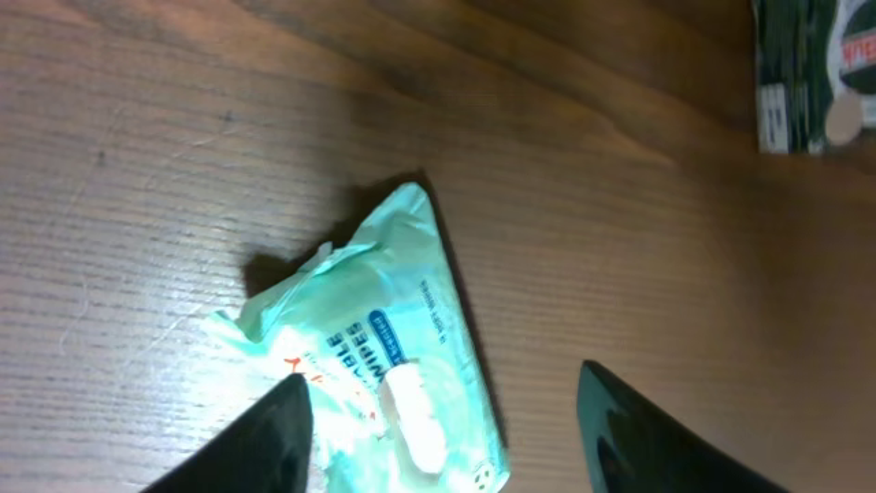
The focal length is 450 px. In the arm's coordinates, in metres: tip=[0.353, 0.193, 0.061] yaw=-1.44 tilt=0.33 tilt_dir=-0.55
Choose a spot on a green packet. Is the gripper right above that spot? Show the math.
Green packet: at (357, 326)
Where the gripper would land: (407, 341)
Offset right in the image ≈ -0.014 m
Offset up in the image ≈ 0.006 m
Image right, in the arm's axes = (cos(yaw), sin(yaw)) = (cos(-1.44), sin(-1.44)) = (0.130, -0.991)
Image up, in the arm's axes = (-sin(yaw), cos(yaw)) = (0.991, 0.130)
Move = offset right × image right + offset up × image up = -0.014 × (0.130, -0.991) + 0.006 × (0.991, 0.130) = (0.004, 0.015) m
Target = tip + move = (0.353, 0.193) + (0.004, 0.015) = (0.357, 0.208) m
Length of the move = √(0.004² + 0.015²) = 0.016 m
Lined up (within 0.02 m)? 0.016 < 0.02, so yes
